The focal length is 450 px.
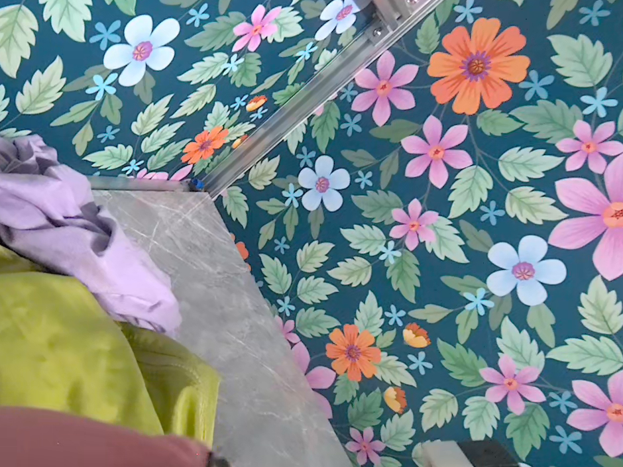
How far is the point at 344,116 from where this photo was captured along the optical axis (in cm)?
75.4

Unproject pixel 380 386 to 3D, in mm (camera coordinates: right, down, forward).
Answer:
(102, 233, 765)

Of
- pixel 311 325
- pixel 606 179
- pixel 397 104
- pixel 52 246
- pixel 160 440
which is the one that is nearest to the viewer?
pixel 160 440

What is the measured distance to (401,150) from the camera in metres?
0.727

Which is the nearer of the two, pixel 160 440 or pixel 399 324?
pixel 160 440

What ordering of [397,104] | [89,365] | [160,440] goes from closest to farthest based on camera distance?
[160,440] → [89,365] → [397,104]

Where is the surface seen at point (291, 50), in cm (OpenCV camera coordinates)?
(-3.3, -23.9, 62.8)

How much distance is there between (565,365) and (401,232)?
0.260 m

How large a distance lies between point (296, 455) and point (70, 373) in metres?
0.424

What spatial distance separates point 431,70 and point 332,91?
14.4 cm

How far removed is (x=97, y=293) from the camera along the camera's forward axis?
0.336 metres

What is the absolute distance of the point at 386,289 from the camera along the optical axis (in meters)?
0.751

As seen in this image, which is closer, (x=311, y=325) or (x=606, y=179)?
(x=606, y=179)

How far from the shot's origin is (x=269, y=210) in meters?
0.812

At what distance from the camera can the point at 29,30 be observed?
336 millimetres

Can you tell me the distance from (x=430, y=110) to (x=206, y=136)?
1.102 ft

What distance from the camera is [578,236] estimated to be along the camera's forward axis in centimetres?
66.2

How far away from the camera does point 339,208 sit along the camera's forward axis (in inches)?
30.21

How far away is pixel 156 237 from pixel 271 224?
264mm

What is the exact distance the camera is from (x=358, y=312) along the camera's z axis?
769 mm

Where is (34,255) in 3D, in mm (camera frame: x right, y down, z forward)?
(-212, 16, 303)

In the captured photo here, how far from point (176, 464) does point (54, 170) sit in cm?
32.7

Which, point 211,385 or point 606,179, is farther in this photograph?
point 606,179
